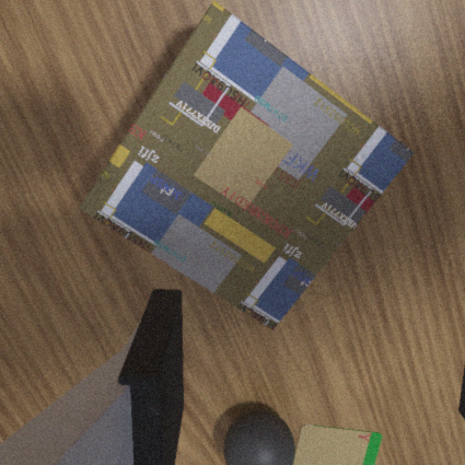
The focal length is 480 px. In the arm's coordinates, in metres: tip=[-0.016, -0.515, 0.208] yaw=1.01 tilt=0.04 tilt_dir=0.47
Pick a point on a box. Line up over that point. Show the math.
Box: pixel (244, 170)
Going straight down, the gripper lands at: (266, 199)
Offset right in the image ≈ -0.010 m
Offset up in the image ≈ 0.012 m
Image right, in the arm's axes = (cos(yaw), sin(yaw)) = (cos(1.01), sin(1.01)) = (0.532, 0.847)
Image up, in the arm's axes = (-sin(yaw), cos(yaw)) = (-0.847, 0.532)
Move = offset right · image right + offset up · image up = -0.010 · (0.532, 0.847) + 0.012 · (-0.847, 0.532) = (-0.015, -0.002) m
Target = tip + move = (-0.016, -0.515) + (-0.015, -0.002) = (-0.031, -0.517) m
Length of the move = √((-0.015)² + (-0.002)²) = 0.015 m
Already lined up (within 0.02 m)? 0.015 < 0.02, so yes
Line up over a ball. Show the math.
Ball: pixel (258, 440)
Going straight down, the gripper lands at: (266, 199)
Offset right in the image ≈ 0.004 m
Offset up in the image ≈ -0.149 m
Image right, in the arm's axes = (cos(yaw), sin(yaw)) = (cos(1.01), sin(1.01)) = (0.532, 0.847)
Image up, in the arm's axes = (-sin(yaw), cos(yaw)) = (-0.847, 0.532)
Move = offset right · image right + offset up · image up = 0.004 · (0.532, 0.847) + (-0.149) · (-0.847, 0.532) = (0.128, -0.076) m
Target = tip + move = (-0.016, -0.515) + (0.128, -0.076) = (0.112, -0.591) m
Length of the move = √(0.128² + (-0.076)²) = 0.149 m
Already lined up (within 0.02 m)? 0.149 ≥ 0.02, so no
